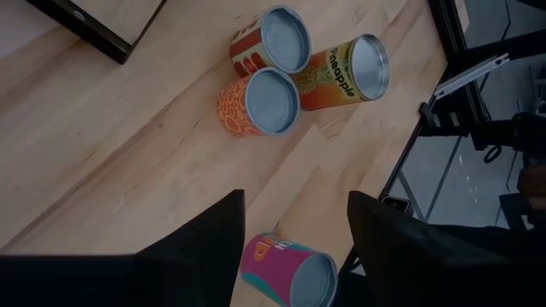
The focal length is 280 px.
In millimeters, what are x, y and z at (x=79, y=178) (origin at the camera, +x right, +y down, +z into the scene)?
(-153, 18, 214)

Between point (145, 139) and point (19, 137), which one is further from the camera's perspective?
point (145, 139)

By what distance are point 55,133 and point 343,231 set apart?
36.7cm

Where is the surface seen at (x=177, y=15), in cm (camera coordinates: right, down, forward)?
(-9.2, -13.2, 25.7)

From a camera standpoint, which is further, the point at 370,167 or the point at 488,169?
the point at 488,169

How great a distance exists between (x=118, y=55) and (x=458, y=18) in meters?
0.705

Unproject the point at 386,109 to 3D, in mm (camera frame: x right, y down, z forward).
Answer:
(195, -82, 484)

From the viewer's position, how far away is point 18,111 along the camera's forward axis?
0.191 m

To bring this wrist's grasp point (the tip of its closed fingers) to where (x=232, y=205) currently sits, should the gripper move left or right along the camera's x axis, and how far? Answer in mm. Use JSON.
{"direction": "left", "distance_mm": 23}

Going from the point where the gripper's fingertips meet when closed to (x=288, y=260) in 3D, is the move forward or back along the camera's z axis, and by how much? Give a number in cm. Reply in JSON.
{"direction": "forward", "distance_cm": 15.2}

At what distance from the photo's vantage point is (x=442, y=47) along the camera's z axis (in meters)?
0.625

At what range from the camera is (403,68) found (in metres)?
0.519

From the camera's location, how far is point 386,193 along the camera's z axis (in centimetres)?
48.2

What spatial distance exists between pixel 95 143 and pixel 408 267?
0.777 ft

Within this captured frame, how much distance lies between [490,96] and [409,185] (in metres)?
2.220

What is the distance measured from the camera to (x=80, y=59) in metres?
0.213

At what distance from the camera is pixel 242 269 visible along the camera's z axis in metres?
0.306

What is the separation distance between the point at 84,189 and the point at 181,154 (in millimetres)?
82

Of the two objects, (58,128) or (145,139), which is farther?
(145,139)

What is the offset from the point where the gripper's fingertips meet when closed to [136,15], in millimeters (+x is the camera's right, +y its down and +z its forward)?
(-109, -119, 85)

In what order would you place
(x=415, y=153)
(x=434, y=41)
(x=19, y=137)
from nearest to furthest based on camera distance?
(x=19, y=137) < (x=434, y=41) < (x=415, y=153)

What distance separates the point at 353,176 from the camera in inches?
16.93

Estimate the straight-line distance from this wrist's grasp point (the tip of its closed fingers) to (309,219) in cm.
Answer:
27.3

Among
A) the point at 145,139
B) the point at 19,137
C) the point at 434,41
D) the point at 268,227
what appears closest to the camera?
the point at 19,137

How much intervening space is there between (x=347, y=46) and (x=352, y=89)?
44 millimetres

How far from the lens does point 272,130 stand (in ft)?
0.867

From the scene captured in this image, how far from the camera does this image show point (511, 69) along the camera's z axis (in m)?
3.970
